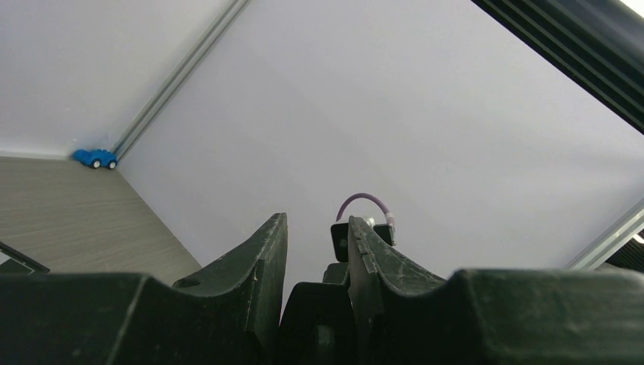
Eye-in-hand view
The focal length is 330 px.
### How far back from the lens is the spot at <108, 245>?
26.4 inches

### Less than 0.6 inches between the lens and the spot at <63, 303>? Write 1 for yes and 0 for no.
0

### dist the spot at <108, 245> to the spot at <63, 303>?
30.3 inches

### Which object lies further away from the lens, the spot at <76, 207> or the spot at <201, 211>?
the spot at <201, 211>

### how far away is the spot at <117, 20> from the camera in this shot
26.1 inches

### Compute the depth of the spot at <536, 215> in camera coordinates.
28.6 inches

### How far apart, point to point, are the spot at <443, 241> and the spot at <536, 215>?
8.3 inches

